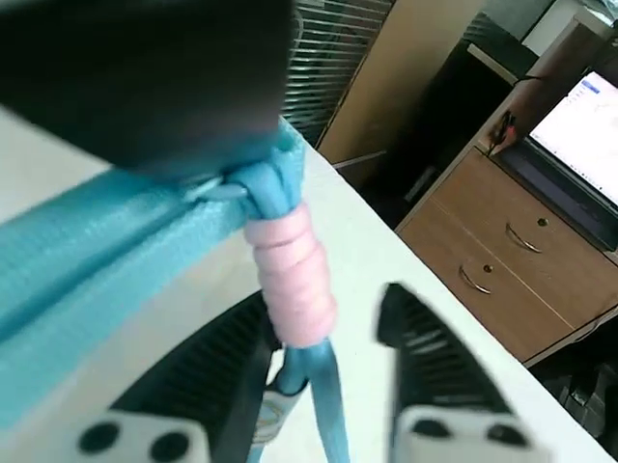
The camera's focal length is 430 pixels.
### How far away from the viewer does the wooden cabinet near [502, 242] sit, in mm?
1249 millimeters.

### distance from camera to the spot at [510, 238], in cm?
123.1 centimeters.

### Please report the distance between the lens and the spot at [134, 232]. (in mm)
76 millimeters.

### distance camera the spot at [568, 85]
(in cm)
115.4 centimeters.

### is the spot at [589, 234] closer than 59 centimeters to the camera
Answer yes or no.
No.

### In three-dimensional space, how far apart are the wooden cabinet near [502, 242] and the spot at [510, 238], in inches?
1.0 inches.

